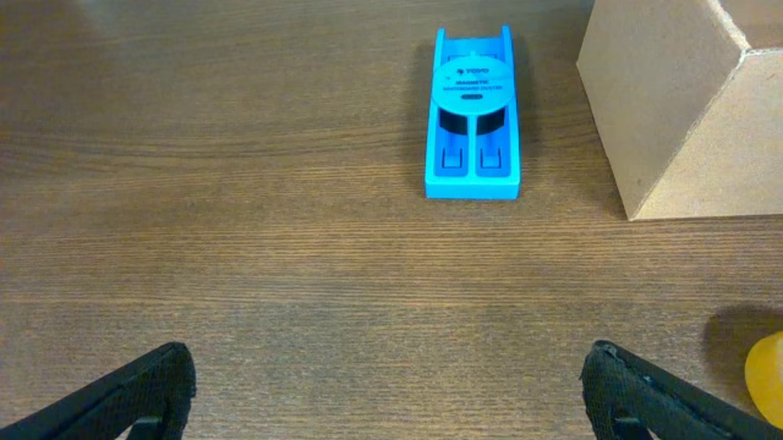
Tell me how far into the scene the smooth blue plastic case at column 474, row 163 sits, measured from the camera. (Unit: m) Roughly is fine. 0.22 m
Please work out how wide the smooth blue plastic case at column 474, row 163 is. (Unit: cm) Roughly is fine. 5 cm
